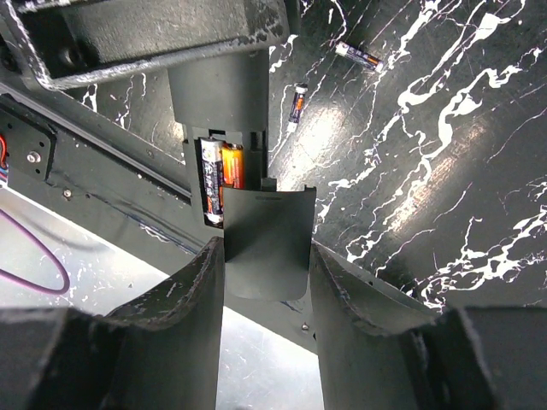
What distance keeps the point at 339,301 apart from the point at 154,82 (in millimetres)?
317

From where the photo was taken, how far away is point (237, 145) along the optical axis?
5.47 inches

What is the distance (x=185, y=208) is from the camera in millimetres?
400

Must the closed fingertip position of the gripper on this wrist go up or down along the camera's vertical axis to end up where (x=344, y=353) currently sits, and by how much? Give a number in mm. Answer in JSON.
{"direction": "down", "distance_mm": 23}

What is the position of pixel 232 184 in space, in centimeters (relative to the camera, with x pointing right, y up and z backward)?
(-1.9, 1.0, -14.4)

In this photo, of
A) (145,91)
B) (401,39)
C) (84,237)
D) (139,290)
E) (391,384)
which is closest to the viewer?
(391,384)

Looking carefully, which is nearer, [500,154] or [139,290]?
[500,154]

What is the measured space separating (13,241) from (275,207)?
52.1cm

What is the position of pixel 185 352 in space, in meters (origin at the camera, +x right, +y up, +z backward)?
(-0.022, -0.035, -0.081)

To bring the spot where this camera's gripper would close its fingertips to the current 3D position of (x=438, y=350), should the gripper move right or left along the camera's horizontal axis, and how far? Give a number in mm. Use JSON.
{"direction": "right", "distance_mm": 24}

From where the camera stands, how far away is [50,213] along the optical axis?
0.44m

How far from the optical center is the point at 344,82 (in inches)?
11.88

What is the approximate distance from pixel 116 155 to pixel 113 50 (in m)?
0.31

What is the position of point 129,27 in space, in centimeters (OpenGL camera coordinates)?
(-4.8, 5.9, -10.8)

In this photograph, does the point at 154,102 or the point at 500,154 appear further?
the point at 154,102

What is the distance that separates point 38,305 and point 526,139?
2.304ft

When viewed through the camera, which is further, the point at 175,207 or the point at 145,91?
the point at 175,207

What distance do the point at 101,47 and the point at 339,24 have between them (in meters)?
0.23

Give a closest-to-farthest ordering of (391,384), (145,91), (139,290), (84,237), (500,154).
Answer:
(391,384), (500,154), (145,91), (84,237), (139,290)

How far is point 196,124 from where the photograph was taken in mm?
132

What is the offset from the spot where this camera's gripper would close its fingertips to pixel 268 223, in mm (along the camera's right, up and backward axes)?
(-2, 13, 9)

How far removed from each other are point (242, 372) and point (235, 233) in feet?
1.53

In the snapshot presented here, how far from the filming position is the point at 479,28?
264 mm

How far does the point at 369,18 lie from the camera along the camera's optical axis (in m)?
0.27

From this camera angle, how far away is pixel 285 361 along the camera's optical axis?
1.638ft

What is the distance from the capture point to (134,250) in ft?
1.46

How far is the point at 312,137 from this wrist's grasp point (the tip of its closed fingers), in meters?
0.21
